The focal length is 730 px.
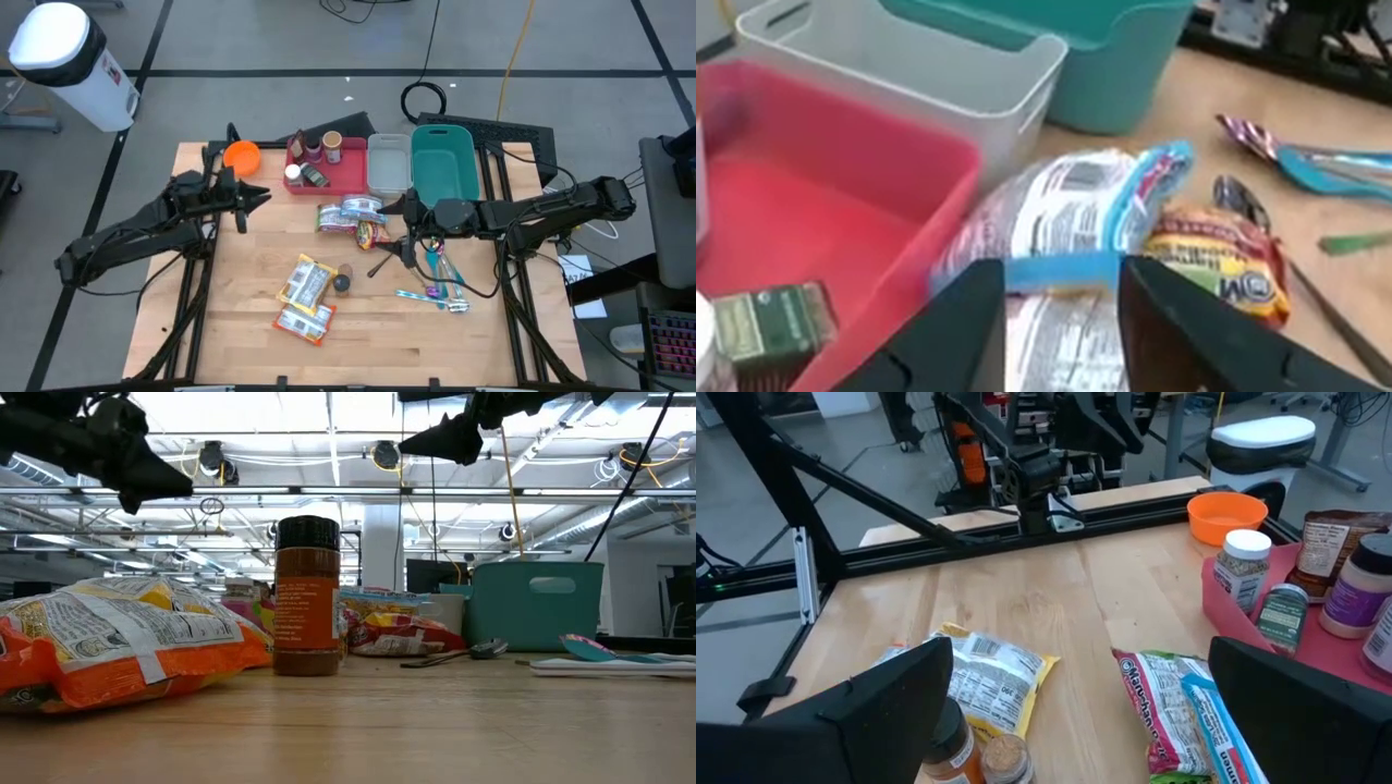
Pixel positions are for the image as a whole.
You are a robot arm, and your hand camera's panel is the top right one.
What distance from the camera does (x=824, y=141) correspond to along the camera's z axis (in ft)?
1.42

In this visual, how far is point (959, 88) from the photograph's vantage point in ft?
1.80

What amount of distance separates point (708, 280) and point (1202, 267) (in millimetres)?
260

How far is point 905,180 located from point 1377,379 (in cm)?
28.6

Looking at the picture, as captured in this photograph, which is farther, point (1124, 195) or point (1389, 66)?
point (1389, 66)

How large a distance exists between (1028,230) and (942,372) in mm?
281

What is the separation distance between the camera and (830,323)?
12.27 inches

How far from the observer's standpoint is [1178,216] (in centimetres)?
43.0

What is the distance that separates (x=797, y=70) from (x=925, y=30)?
0.452 feet

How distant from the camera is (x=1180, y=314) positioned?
0.280 feet

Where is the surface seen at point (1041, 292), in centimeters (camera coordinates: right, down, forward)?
(-0.2, 4.4, 33.9)

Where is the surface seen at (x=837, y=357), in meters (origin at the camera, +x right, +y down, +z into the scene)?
(-0.081, 0.063, 0.283)

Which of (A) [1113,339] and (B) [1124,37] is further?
(B) [1124,37]

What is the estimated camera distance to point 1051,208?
1.173 feet

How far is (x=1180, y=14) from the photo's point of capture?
0.51 m

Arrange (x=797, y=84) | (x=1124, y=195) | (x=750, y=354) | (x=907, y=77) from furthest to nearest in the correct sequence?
(x=907, y=77) > (x=797, y=84) > (x=1124, y=195) > (x=750, y=354)

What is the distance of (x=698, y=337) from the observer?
0.703 feet

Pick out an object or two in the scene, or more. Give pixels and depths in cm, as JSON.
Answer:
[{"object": "small dark green box", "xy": [770, 345], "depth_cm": 29.3}]
